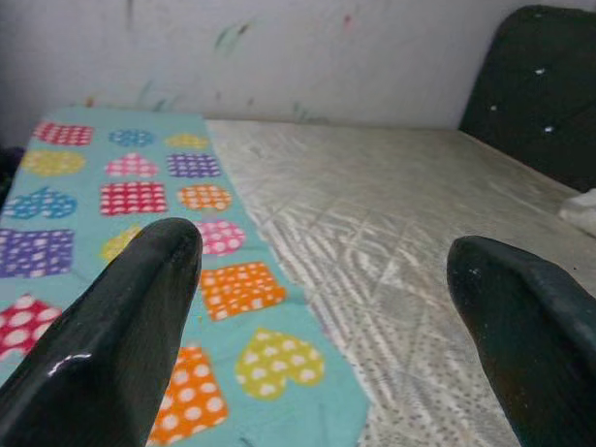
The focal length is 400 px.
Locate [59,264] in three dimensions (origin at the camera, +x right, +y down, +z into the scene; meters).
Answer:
(-0.393, 0.067, 0.645)

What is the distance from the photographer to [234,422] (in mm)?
468

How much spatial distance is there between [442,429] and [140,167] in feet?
2.74

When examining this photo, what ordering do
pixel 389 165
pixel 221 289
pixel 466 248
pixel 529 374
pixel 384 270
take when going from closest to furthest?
pixel 529 374 → pixel 466 248 → pixel 221 289 → pixel 384 270 → pixel 389 165

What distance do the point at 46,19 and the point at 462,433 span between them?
1353 mm

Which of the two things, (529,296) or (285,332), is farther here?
(285,332)

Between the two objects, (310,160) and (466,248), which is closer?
(466,248)

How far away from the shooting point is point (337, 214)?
94.6 centimetres

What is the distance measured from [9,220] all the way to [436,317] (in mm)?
788

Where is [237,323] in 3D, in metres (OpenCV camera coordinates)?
(-0.092, 0.153, 0.603)

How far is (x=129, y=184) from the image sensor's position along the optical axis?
887 mm

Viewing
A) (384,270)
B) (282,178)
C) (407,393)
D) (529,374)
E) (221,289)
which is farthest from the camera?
(282,178)

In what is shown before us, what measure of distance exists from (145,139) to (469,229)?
2.979 ft

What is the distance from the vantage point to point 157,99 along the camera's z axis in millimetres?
1293

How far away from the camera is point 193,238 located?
9.5 cm

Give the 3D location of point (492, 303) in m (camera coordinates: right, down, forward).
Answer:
(0.041, 0.017, 0.082)

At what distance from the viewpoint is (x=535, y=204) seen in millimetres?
1232

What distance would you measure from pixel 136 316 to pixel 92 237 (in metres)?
0.74

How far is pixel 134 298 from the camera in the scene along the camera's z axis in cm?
6.6

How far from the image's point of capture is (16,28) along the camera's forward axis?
105.9cm

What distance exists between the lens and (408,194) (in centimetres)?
111.6

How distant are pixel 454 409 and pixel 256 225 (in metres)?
0.50

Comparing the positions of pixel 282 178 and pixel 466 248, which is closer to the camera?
pixel 466 248
